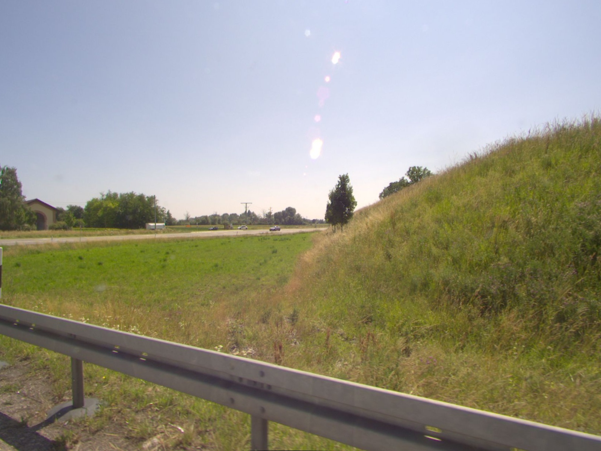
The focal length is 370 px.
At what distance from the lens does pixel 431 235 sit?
42.7 feet

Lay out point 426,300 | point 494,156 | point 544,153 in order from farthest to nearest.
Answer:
point 494,156 > point 544,153 > point 426,300

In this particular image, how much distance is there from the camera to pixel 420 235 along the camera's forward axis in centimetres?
1407

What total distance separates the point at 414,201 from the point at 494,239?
866cm

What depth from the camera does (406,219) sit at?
1719 cm

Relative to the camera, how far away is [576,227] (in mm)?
8857

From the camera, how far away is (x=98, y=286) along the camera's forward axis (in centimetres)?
2113

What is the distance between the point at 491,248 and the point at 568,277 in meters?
2.27

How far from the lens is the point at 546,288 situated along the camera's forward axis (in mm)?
7763

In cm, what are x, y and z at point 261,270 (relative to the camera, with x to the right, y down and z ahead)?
(-300, 335, 2848)

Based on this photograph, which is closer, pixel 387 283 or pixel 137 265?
pixel 387 283

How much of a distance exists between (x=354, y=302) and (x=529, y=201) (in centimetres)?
612

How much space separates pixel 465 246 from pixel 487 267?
43.9 inches

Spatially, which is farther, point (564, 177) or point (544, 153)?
point (544, 153)

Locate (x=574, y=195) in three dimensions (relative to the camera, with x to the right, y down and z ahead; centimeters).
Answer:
(738, -76, 1027)

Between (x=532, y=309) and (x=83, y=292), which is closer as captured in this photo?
(x=532, y=309)

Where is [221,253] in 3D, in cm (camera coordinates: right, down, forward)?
(-913, 317, 4231)

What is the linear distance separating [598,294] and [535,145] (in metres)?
9.39

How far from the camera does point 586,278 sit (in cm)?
803

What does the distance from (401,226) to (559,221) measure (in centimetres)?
719

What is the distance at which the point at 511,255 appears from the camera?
950cm

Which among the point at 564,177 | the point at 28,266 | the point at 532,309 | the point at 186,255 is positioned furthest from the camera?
the point at 186,255

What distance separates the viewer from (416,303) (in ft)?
32.8
